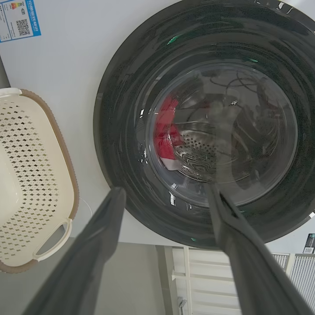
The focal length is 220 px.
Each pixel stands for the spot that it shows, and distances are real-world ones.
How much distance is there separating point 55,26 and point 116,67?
0.133m

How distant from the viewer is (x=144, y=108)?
386 mm

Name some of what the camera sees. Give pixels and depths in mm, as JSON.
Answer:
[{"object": "clothes", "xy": [166, 131], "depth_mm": 461}, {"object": "white washing machine", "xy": [67, 57], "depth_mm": 382}, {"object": "washing machine door", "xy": [224, 39], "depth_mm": 305}]

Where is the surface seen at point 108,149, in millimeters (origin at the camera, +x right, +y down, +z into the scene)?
(-90, -14, 405)

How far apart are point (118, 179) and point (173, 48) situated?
0.250 meters

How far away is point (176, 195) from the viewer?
1.499ft

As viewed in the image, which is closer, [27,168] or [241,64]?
[241,64]

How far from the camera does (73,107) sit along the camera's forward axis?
1.387 feet

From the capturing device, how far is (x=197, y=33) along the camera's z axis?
30.1 centimetres

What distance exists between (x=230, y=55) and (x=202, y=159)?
21.9cm

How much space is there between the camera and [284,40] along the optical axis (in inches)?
11.46

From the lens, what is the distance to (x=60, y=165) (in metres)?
0.461

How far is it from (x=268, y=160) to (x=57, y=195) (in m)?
0.445

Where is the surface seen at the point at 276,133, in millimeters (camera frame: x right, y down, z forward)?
(221, -44, 383)

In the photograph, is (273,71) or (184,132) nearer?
(273,71)

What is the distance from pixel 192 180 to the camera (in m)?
0.486

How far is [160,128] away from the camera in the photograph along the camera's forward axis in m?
0.452
